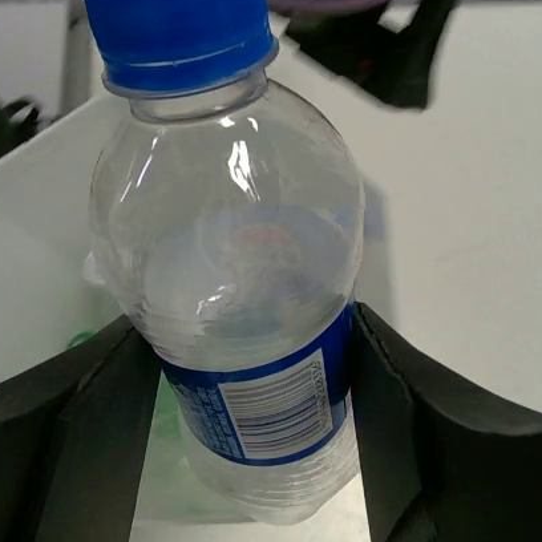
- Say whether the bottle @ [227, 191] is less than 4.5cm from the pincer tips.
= no
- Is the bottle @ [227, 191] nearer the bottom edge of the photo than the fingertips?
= no
